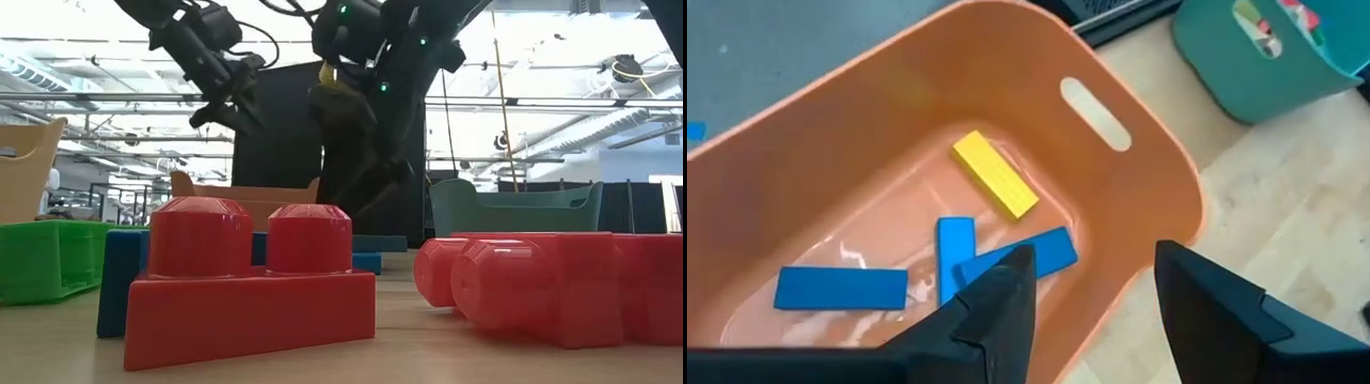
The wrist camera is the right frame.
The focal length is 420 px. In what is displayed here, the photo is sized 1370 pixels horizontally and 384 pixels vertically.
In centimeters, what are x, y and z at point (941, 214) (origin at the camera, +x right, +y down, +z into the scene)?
(-6.2, 1.6, 30.3)

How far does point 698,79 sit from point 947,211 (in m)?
1.146

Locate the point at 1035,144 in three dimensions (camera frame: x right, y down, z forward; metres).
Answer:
(0.006, -0.037, 0.320)

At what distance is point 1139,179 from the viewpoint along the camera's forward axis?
0.267 metres

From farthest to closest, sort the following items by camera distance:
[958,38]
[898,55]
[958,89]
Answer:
1. [958,89]
2. [958,38]
3. [898,55]

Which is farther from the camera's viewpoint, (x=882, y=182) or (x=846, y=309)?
(x=882, y=182)

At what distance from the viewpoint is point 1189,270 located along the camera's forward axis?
3.32 inches

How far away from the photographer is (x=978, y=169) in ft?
1.017

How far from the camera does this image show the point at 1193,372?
0.081m

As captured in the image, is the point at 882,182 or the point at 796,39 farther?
the point at 796,39

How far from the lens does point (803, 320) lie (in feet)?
0.841

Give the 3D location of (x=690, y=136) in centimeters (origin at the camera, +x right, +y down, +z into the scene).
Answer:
(-81.8, -13.6, 105.5)

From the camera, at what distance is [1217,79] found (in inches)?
16.39

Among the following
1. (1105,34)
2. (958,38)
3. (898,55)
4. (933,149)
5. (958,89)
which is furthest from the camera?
(1105,34)

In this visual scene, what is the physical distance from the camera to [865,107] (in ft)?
0.738

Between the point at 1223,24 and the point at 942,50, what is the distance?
281 mm

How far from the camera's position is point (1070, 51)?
24.9 cm

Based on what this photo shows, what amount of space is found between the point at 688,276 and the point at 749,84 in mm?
1130

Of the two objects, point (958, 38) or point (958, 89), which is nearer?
point (958, 38)

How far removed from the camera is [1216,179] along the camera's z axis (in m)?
0.400

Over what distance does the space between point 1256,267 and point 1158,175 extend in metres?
0.201

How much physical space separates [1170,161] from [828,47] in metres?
1.255

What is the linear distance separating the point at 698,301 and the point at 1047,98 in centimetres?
22.9
